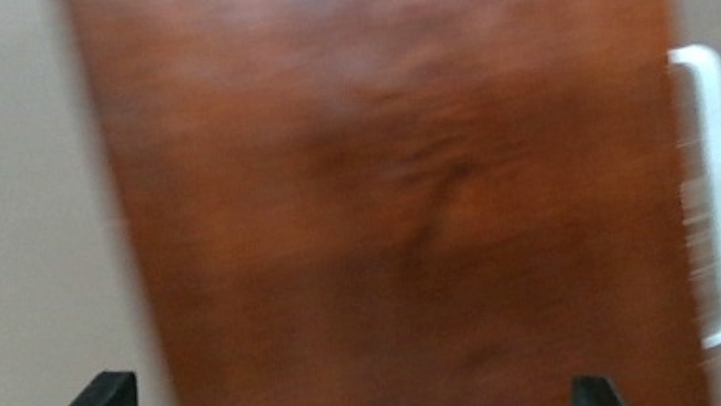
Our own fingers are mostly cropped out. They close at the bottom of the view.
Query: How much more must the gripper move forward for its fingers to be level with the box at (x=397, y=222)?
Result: Approximately 0.16 m.
